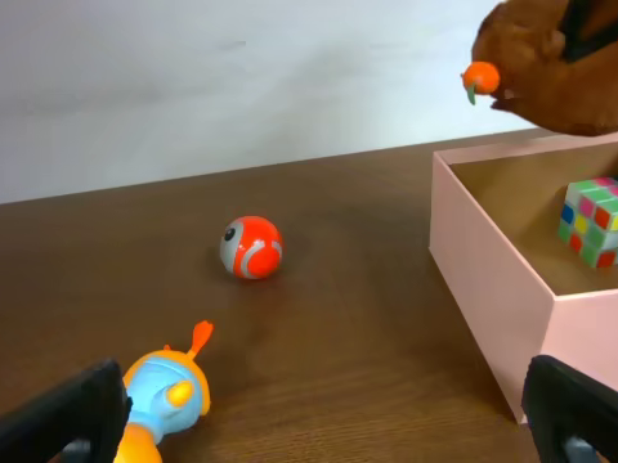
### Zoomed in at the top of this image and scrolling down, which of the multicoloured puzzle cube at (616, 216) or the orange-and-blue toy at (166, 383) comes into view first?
The multicoloured puzzle cube

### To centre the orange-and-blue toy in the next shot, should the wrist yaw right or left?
Left

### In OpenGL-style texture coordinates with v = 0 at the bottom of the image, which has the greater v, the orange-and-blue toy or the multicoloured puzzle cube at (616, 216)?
The multicoloured puzzle cube

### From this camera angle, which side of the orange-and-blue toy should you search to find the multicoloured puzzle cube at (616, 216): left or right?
Right

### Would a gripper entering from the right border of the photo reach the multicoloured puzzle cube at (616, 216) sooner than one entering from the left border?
Yes

